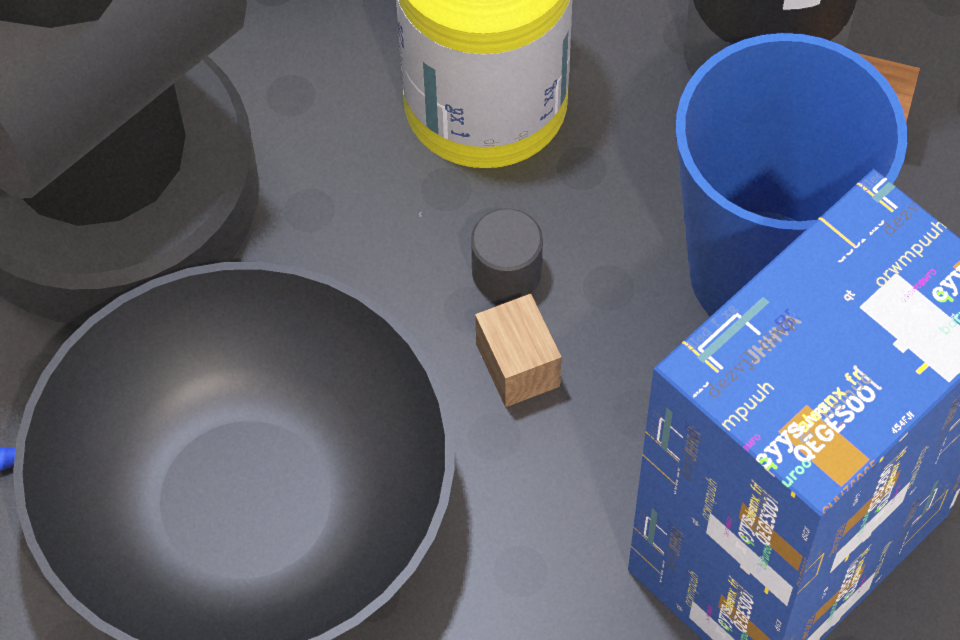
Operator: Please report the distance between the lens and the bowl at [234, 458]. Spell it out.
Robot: Eighty centimetres
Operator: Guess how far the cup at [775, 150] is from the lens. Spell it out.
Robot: Eighty-two centimetres
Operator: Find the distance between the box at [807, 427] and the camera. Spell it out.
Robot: Sixty-four centimetres
